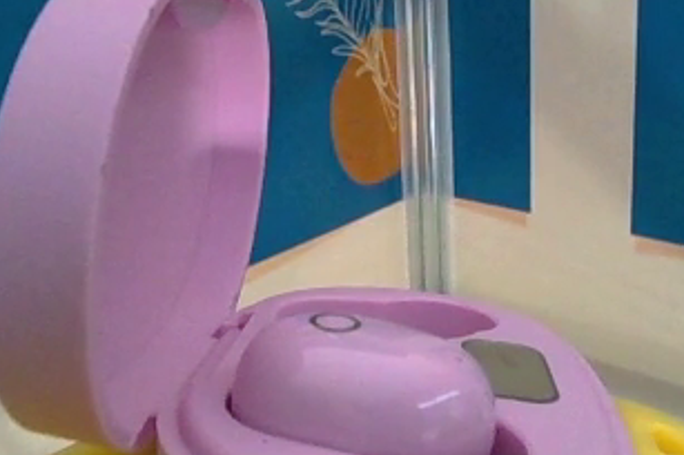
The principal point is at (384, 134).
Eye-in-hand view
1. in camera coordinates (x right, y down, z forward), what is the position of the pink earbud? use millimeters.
0, 19, 64
